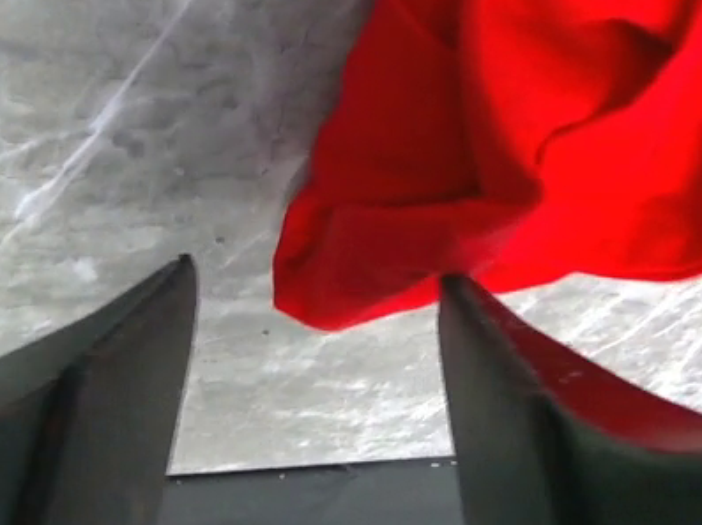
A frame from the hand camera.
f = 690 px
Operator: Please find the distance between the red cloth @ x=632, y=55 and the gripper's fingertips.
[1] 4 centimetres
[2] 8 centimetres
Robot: 2
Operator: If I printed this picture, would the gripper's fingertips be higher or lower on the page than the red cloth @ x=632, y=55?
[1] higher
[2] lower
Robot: 2
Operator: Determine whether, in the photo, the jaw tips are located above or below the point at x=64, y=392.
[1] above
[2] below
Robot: 1
